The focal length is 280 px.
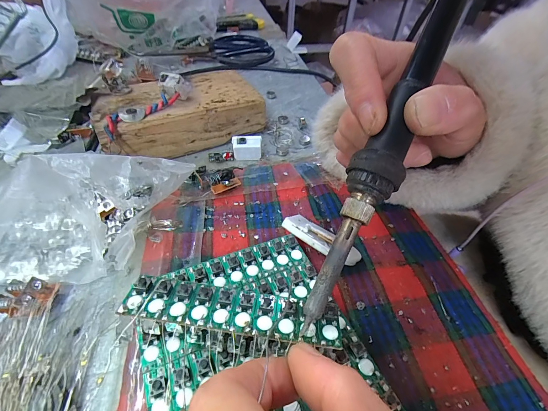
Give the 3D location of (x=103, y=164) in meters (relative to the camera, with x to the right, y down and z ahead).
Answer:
(-0.099, -0.024, 0.163)

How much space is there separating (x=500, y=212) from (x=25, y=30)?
492mm

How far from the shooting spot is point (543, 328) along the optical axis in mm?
151

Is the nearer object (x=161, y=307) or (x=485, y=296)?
(x=161, y=307)

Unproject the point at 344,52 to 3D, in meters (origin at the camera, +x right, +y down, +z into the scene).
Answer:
(0.031, -0.069, 0.125)

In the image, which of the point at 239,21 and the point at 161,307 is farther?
the point at 239,21

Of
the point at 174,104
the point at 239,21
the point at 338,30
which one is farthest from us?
the point at 338,30

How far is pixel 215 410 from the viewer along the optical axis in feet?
0.206

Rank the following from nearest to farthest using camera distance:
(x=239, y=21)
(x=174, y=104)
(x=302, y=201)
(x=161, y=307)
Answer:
(x=161, y=307) → (x=302, y=201) → (x=174, y=104) → (x=239, y=21)

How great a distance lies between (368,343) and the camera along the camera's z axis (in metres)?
0.146

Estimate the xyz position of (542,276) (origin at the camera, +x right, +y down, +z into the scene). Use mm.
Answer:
(144, 38, 150)

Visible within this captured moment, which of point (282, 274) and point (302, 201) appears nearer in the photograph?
point (282, 274)

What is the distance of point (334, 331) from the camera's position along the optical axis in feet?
0.396

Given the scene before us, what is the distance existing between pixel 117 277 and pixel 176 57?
13.75 inches

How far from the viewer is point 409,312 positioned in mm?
158

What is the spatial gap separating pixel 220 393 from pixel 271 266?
0.093 m

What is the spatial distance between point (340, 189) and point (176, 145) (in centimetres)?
14.6

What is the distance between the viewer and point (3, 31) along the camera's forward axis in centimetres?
31.2

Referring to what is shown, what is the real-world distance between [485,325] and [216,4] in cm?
57.8

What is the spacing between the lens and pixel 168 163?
0.184 m

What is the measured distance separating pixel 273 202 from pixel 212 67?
28.8 centimetres

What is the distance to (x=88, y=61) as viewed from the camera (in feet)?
1.263

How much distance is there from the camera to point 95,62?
384mm
